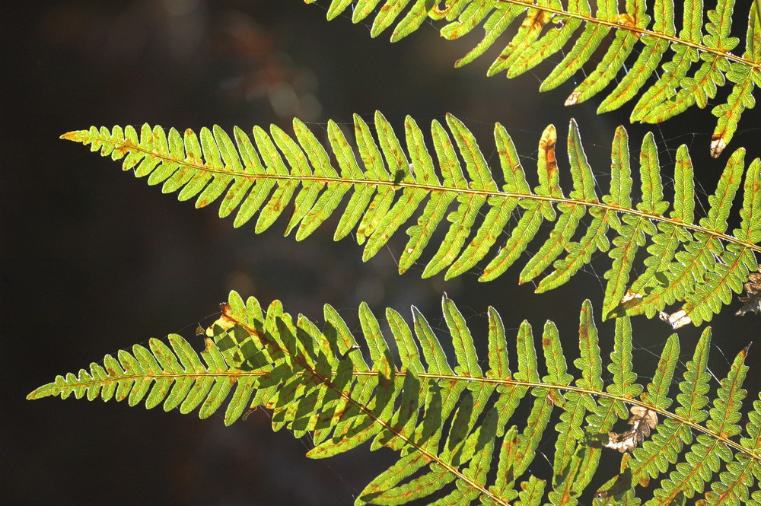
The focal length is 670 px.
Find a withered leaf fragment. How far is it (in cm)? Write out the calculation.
Location: (636, 431)
Edge pixels: (613, 449), (654, 411)
Apparent size = √((654 − 613)² + (449 − 411)²) = 56 px
Real size ≈ 1.5 cm
Depth = focal length × real size ÷ apparent size = 670 × 1.5 ÷ 56 = 17.9 cm
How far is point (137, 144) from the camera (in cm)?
17.9
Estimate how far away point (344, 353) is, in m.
0.176
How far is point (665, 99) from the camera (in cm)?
17.1
